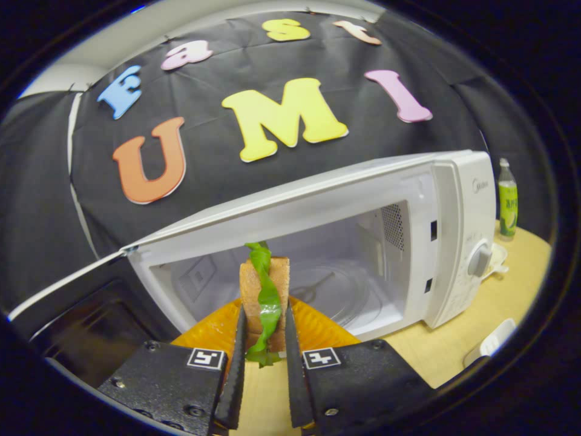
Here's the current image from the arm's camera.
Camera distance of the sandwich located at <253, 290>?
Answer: Close to 0.120 meters.
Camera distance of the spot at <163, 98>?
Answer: Close to 0.453 meters.
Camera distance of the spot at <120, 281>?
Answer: Close to 0.135 meters.
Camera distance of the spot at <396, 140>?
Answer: Close to 0.585 meters.
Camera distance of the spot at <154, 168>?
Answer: Close to 0.509 meters.
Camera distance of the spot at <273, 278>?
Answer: Close to 0.127 meters.
